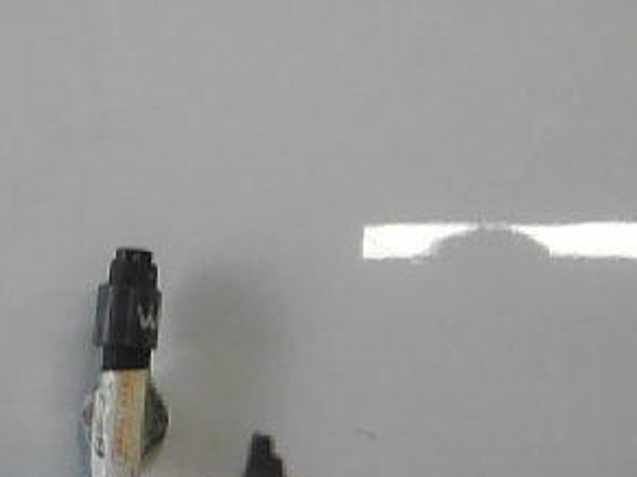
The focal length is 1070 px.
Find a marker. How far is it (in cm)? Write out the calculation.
Pixel: (123, 412)
Edge pixels: (90, 424), (143, 429)
Size in pixels = √((143 - 90)² + (429 - 424)²) = 53 px
True size ≈ 1.8 cm
Distance = focal length · true size / size in pixels = 1070 · 1.8 / 53 = 36.3 cm
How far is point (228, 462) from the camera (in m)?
0.380
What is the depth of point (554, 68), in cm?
37.9
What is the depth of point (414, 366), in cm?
37.7
